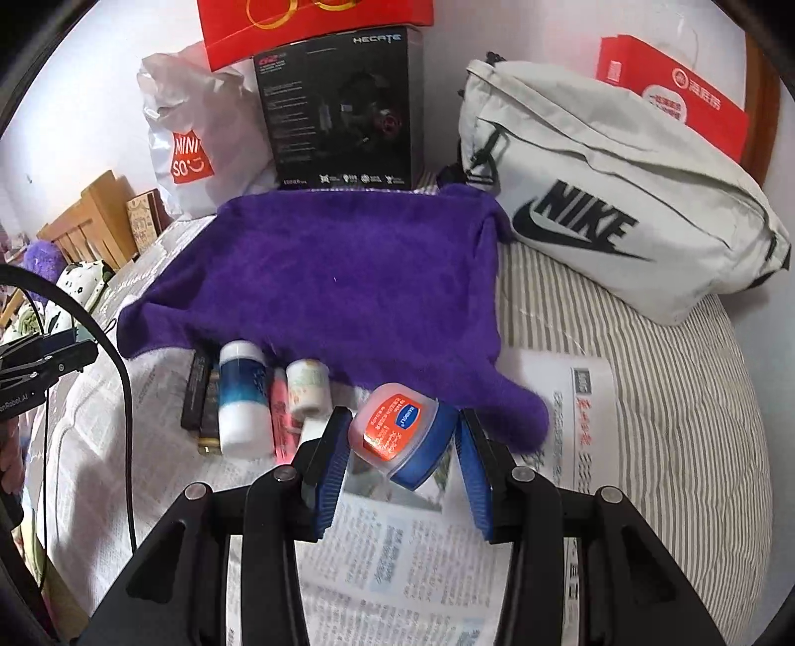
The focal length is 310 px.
4 cm wide hole, the orange label at (393, 425) pass or not
Answer yes or no. yes
Depth of the purple towel at (371, 283) from the viewer? No need to be exact. From the lens, the purple towel at (371, 283) is about 26 cm away.
